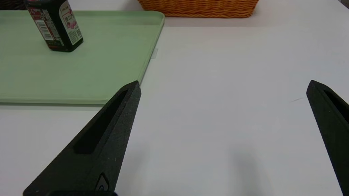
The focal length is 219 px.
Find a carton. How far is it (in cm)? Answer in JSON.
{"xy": [54, 21], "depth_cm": 31.6}
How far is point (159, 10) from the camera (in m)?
0.45
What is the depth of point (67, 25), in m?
0.33
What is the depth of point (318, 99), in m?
0.11
